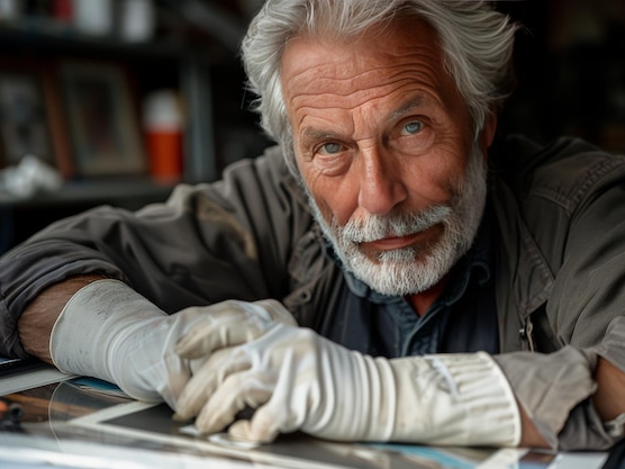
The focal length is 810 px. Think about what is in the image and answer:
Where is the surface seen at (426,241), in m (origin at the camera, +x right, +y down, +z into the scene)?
(0.19, 0.01, 1.36)

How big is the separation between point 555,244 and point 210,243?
0.64 meters

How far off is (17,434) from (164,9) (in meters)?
3.31

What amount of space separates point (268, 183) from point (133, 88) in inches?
92.1

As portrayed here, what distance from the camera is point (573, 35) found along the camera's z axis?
16.2 feet

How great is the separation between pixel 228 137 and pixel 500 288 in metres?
2.99

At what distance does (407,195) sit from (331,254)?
0.28 meters

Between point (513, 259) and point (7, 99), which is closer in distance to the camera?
point (513, 259)

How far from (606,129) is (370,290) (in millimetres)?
3847

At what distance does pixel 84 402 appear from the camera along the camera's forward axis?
3.38ft

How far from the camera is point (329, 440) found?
0.90 m

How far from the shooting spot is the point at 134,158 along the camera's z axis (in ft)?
12.3

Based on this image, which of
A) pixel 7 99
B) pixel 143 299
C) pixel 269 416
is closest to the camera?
pixel 269 416

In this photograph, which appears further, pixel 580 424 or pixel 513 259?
pixel 513 259

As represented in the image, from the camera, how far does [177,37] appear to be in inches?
150

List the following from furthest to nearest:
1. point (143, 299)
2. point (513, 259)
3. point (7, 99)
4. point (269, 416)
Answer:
point (7, 99)
point (513, 259)
point (143, 299)
point (269, 416)

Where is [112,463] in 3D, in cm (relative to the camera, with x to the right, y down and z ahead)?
(-21, 24, 83)

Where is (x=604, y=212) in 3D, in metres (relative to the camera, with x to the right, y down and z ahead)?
(0.47, -0.04, 1.29)

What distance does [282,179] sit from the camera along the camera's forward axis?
5.44 ft

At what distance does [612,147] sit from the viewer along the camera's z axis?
485cm

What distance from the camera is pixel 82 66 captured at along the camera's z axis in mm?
3538

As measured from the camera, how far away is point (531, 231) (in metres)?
1.39

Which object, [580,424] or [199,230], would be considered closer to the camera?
[580,424]
